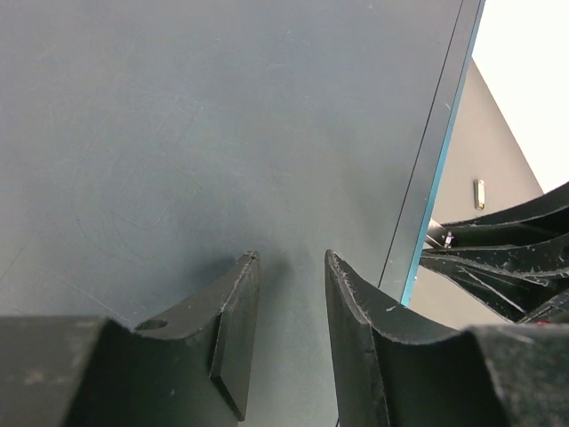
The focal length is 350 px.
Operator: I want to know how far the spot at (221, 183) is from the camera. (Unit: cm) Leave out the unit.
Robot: 16.2
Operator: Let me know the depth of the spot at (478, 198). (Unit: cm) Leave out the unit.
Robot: 63.5
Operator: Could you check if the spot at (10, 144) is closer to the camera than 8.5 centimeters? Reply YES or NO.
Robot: NO.
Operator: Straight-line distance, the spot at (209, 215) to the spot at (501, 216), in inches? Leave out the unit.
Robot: 7.0
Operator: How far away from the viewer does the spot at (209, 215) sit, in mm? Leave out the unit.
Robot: 157
